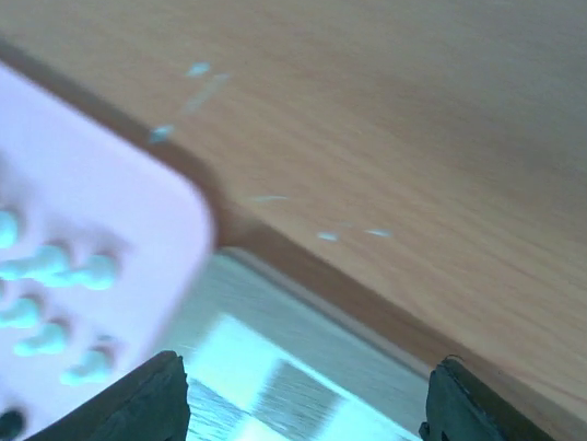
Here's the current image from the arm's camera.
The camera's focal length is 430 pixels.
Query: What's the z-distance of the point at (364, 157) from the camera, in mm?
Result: 205
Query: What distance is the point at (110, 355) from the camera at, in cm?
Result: 22.1
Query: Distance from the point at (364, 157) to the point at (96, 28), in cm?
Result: 15.6
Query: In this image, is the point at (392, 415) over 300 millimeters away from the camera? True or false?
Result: false
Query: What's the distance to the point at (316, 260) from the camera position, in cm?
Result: 20.8
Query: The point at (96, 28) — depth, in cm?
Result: 22.8
